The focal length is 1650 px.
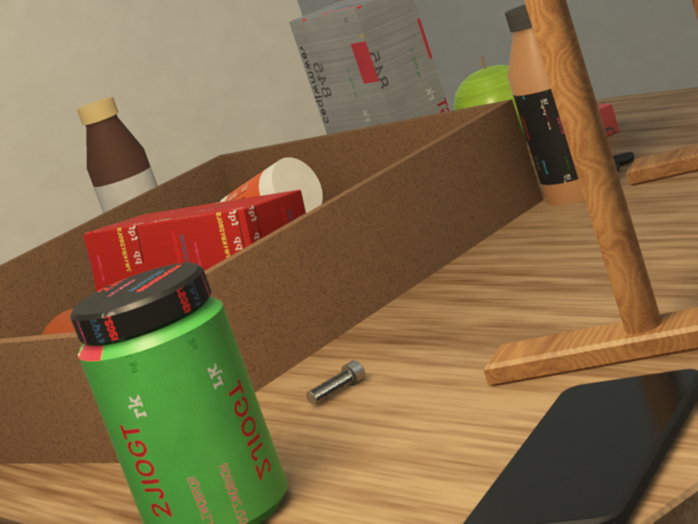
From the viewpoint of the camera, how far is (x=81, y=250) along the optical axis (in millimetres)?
1229

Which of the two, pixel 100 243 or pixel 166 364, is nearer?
pixel 166 364

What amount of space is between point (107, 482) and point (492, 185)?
373mm

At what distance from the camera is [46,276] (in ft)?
3.947

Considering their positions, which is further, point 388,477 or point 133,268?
point 133,268

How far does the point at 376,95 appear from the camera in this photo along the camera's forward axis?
1.327 meters

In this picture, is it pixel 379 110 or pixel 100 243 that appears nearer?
pixel 100 243

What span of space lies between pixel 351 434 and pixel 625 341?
5.63 inches

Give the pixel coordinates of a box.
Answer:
(368, 63)

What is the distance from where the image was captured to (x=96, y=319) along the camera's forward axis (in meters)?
0.715

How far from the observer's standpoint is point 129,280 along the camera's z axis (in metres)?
0.761

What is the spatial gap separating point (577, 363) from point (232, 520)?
0.611ft

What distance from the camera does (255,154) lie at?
131.2 cm

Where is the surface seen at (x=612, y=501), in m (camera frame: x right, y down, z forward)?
(0.099, 0.090, 0.624)

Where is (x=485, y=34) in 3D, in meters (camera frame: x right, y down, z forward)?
(0.329, -0.548, 3.988)

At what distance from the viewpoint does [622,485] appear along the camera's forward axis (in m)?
0.635

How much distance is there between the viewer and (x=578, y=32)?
3.965 metres

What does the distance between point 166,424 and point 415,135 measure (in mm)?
525
